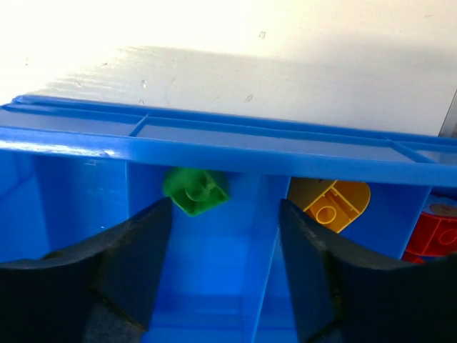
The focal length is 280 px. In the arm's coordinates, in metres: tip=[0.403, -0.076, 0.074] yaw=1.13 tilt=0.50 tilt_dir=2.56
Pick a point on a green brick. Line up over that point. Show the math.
Green brick: pixel (195, 191)
Where the gripper would land: (222, 180)
Offset right in the image ≈ -0.017 m
Offset up in the image ≈ -0.006 m
Image right, in the arm's axes = (cos(yaw), sin(yaw)) = (cos(1.13), sin(1.13)) = (0.427, 0.904)
Image up, in the arm's axes = (-sin(yaw), cos(yaw)) = (-0.904, 0.427)
Move = offset right × image right + offset up × image up = -0.017 × (0.427, 0.904) + (-0.006) × (-0.904, 0.427) = (-0.002, -0.018) m
Target = tip + move = (0.403, -0.076) + (-0.002, -0.018) = (0.401, -0.094) m
Distance to move = √((-0.002)² + (-0.018)²) = 0.018 m
Lined up already (within 0.02 m)? 0.018 < 0.02, so yes
